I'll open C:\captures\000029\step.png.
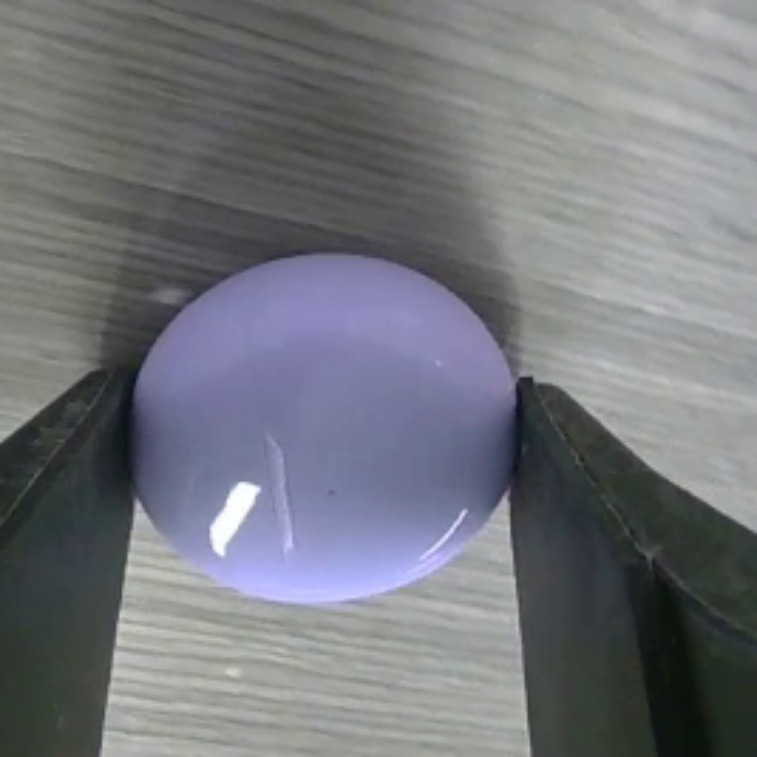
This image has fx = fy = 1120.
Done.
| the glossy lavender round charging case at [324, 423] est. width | 0.046 m |
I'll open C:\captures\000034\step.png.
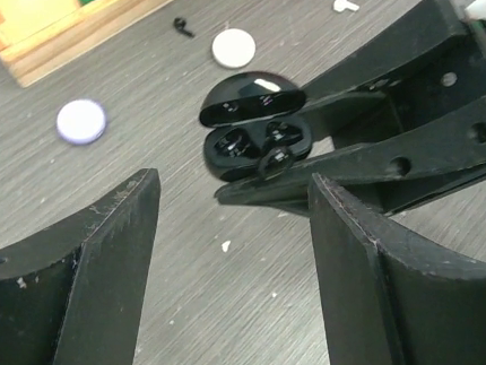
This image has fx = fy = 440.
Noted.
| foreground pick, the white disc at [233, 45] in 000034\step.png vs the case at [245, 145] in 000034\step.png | The case |
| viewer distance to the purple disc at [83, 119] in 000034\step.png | 0.452 m |
